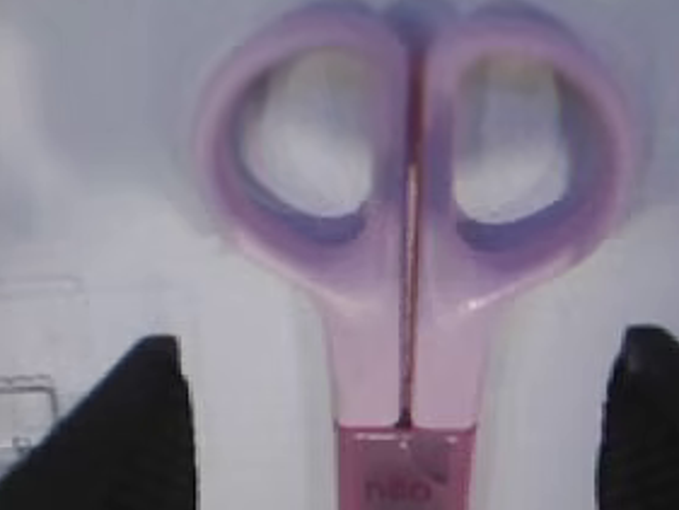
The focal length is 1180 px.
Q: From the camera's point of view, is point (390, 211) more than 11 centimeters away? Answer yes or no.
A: Yes.
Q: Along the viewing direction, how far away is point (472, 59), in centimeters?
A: I'd say 14.1 centimeters.
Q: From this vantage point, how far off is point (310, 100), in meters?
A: 0.145 meters.
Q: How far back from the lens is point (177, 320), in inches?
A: I'd estimate 6.3 inches.
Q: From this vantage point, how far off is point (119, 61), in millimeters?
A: The depth is 145 millimeters.
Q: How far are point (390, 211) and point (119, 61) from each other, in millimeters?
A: About 38 millimeters.
